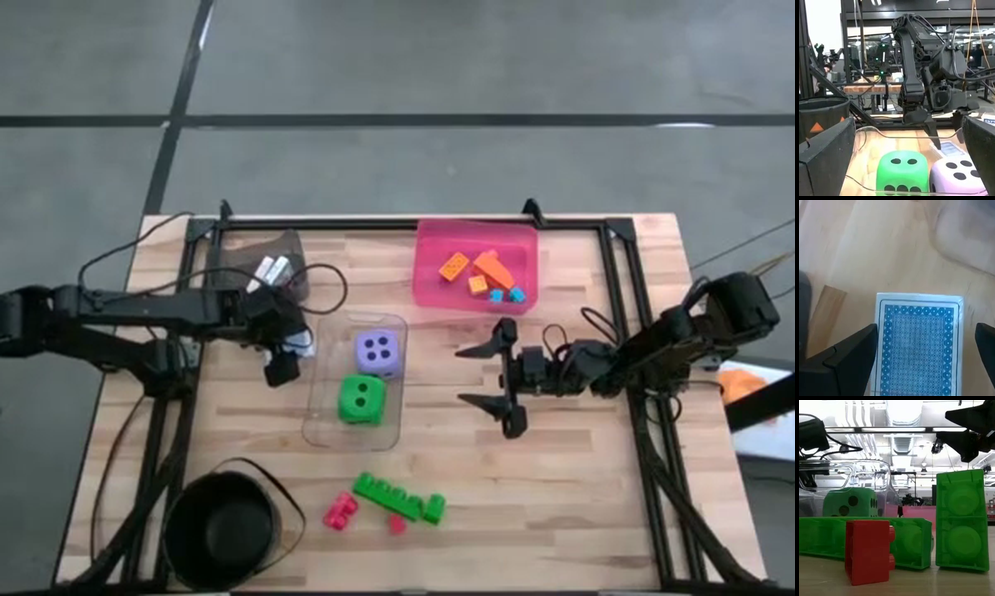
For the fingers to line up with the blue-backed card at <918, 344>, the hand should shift 5mm left.
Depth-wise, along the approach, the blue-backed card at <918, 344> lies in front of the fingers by 7mm.
